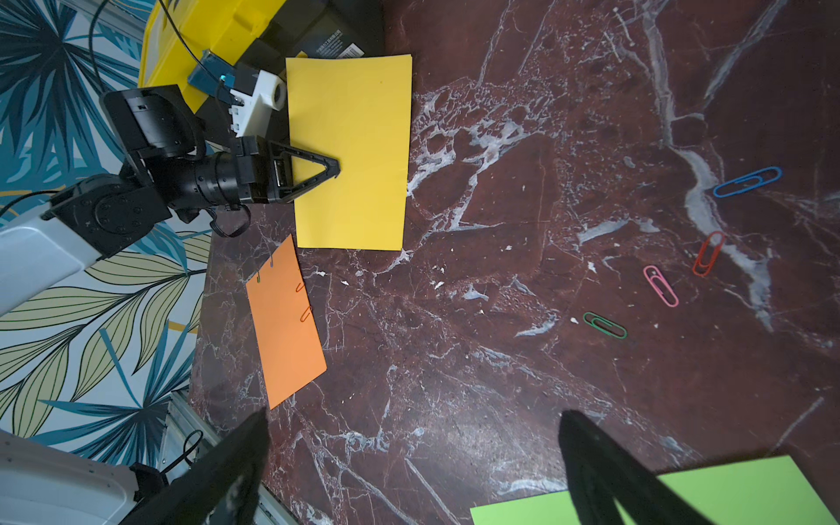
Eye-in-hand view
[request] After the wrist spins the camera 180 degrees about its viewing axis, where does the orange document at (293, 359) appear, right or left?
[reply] right
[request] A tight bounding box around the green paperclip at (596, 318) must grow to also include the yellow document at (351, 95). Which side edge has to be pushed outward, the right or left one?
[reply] left
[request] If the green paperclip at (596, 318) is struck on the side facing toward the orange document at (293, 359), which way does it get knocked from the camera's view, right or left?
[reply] right
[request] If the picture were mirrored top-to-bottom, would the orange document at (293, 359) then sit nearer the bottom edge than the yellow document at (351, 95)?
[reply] no
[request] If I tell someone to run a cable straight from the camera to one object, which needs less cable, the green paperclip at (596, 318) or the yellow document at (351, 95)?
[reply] the green paperclip
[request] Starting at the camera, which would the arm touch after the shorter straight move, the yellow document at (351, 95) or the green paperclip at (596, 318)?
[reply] the green paperclip
